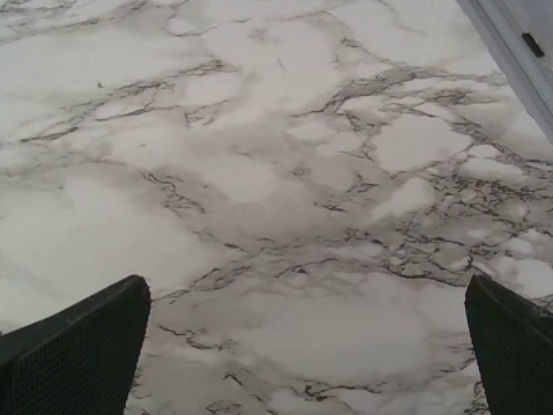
| closest between the spot at pixel <460, 304> and the spot at pixel <233, 60> | spot at pixel <460, 304> |
| depth margin the spot at pixel <114, 68> over the spot at pixel <173, 260> (cm) | 8.6 |
| the spot at pixel <96, 273> distance from viewpoint (cm) | 24.8 |
| far object the spot at pixel <298, 252> vs the spot at pixel <69, 103> | spot at pixel <69, 103> |
| the spot at pixel <173, 260> distance from the spot at pixel <96, 273> (cm) | 3.5 |
| direct distance the spot at pixel <298, 252>–the spot at pixel <233, 60> (cm) | 14.9 |
